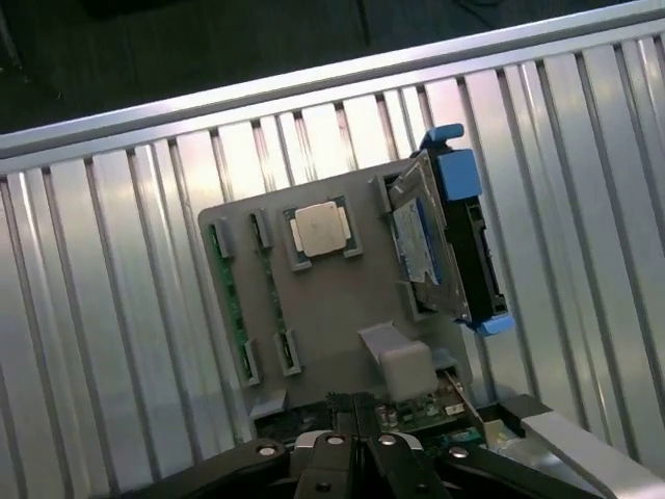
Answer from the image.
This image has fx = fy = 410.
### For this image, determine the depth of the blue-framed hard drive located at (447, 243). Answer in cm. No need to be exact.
It's about 23 centimeters away.

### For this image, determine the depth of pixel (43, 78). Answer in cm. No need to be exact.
It's about 121 centimeters away.

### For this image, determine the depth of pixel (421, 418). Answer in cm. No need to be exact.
It's about 30 centimeters away.

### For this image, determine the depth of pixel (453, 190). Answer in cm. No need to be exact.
It's about 22 centimeters away.

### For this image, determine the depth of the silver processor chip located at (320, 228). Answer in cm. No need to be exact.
It's about 36 centimeters away.

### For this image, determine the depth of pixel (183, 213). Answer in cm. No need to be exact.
It's about 38 centimeters away.

